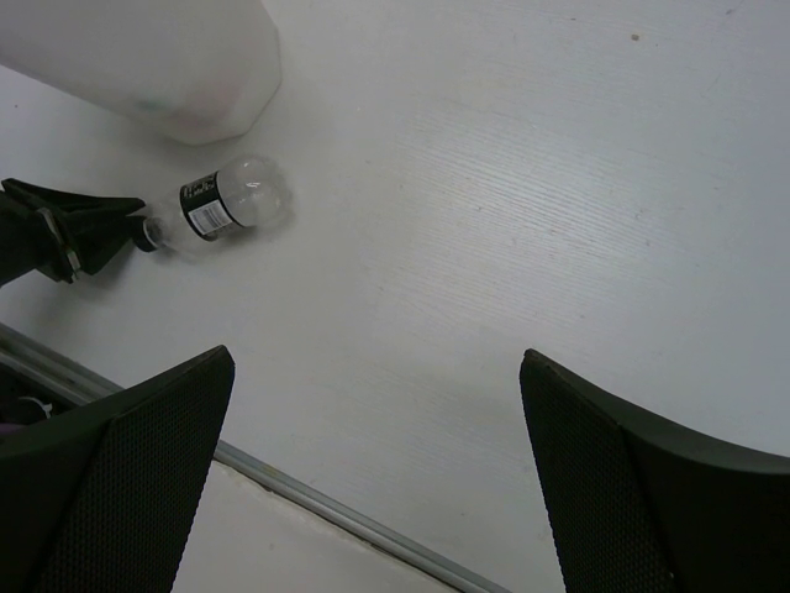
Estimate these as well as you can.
Prompt: How far do the fingertips need to slide left or right to match up with the bottle @ (242, 197)? Report lengths in centimetres. Digits only. Count right as positive.
Response: -13.4

Prompt: Give the along-axis distance from the fingertip plane to the bottle @ (242, 197). Report lengths in centimetres. Digits only.
Response: 26.9

